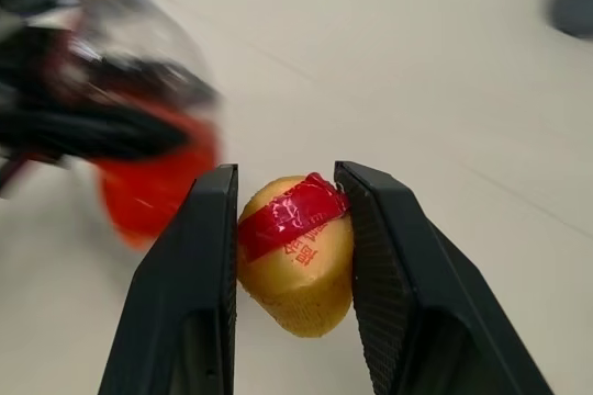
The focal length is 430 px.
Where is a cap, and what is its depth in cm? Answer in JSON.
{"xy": [298, 251], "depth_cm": 8.1}
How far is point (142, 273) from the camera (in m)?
0.065
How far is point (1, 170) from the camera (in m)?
0.209
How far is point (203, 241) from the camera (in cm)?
6.8
